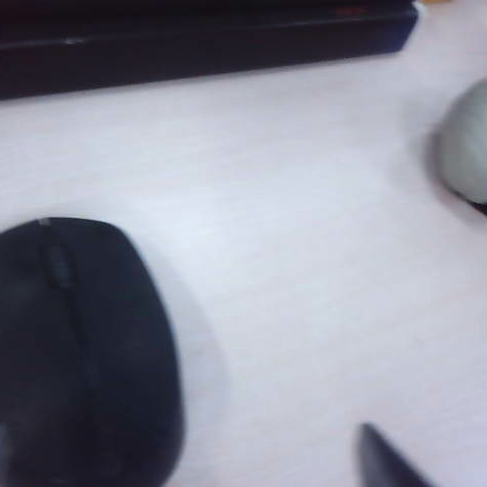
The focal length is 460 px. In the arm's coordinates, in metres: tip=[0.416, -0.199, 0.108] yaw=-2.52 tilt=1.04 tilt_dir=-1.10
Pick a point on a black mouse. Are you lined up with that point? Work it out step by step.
Black mouse: pixel (73, 362)
Going straight down, the gripper lands at: (146, 450)
Error right in the picture ≈ -0.024 m
Error up in the picture ≈ 0.021 m
Picture right, in the arm's axes = (cos(yaw), sin(yaw)) = (cos(-2.52), sin(-2.52)) = (-0.813, -0.582)
Picture up, in the arm's axes = (-sin(yaw), cos(yaw)) = (0.582, -0.813)
Move = error right × picture right + error up × picture up = -0.024 × (-0.813, -0.582) + 0.021 × (0.582, -0.813) = (0.032, -0.003) m
Goal = tip + move = (0.416, -0.199) + (0.032, -0.003) = (0.448, -0.202) m
Distance to move = √(0.032² + (-0.003)²) = 0.032 m
Lined up (within 0.02 m)? 0.032 ≥ 0.02, so no
